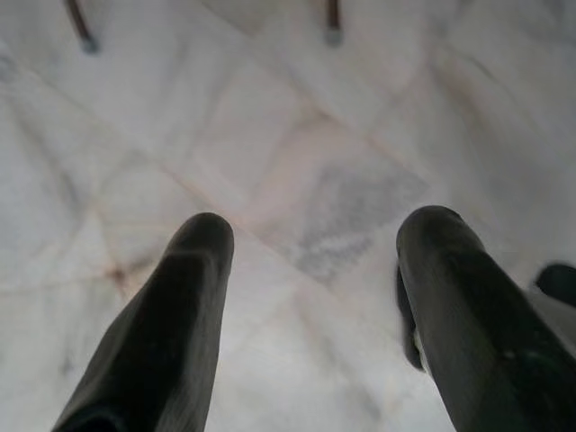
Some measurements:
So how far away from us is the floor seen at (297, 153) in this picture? Looks like 61 centimeters.
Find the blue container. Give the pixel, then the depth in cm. There isn't a blue container in this view.
